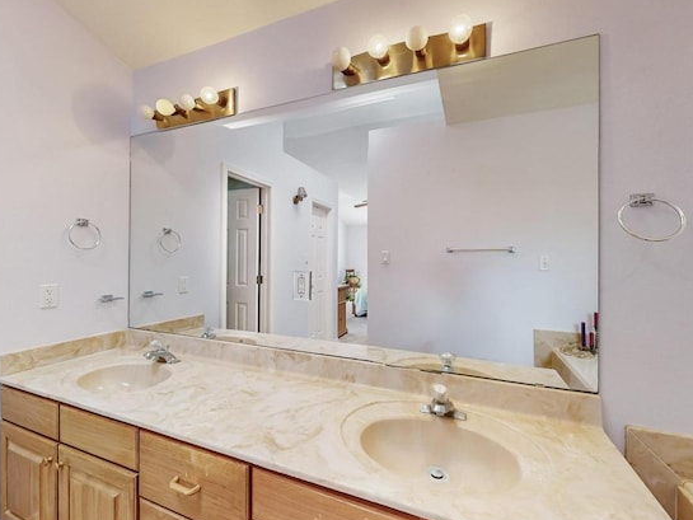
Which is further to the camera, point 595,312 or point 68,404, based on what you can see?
point 68,404

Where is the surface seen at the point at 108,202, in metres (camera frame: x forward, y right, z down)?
(1.80, -1.27, -0.31)

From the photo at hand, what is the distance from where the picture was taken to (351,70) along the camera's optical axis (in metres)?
1.32

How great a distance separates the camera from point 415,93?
4.31ft

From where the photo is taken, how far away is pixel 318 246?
5.36 ft

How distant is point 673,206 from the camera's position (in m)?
0.93

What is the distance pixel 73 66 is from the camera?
1637 millimetres

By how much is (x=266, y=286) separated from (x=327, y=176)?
2.13ft

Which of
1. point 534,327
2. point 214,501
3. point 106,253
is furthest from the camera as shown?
point 106,253

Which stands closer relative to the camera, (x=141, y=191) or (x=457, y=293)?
(x=457, y=293)

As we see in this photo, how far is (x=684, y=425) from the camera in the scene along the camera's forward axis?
0.93m

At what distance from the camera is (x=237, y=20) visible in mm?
1529

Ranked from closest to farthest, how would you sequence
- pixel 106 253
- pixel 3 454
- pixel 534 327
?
1. pixel 534 327
2. pixel 3 454
3. pixel 106 253

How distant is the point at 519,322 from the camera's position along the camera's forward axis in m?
1.19

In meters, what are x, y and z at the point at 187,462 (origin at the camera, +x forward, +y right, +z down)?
(0.96, -0.45, 0.57)

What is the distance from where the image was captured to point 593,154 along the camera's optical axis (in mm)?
1032

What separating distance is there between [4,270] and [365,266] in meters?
1.51

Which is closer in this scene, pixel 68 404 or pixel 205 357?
pixel 68 404

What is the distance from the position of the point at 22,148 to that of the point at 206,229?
0.81 metres

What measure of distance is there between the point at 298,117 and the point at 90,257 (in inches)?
50.3

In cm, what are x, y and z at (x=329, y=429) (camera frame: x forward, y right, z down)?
(98, -5, 49)

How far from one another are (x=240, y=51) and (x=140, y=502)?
1.84 m

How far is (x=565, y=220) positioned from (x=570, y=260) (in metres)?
0.13
